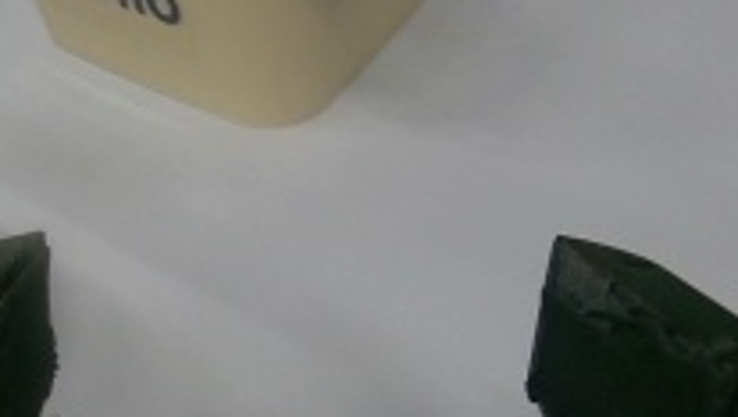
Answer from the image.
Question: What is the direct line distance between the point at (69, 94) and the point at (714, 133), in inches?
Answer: 9.4 inches

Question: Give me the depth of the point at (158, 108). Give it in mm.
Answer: 297 millimetres

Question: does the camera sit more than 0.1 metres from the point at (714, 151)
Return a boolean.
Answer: true

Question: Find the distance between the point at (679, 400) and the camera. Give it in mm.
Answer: 80 millimetres

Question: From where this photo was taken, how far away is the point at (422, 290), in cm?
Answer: 24.7 centimetres

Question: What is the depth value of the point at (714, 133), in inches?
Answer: 11.5 inches

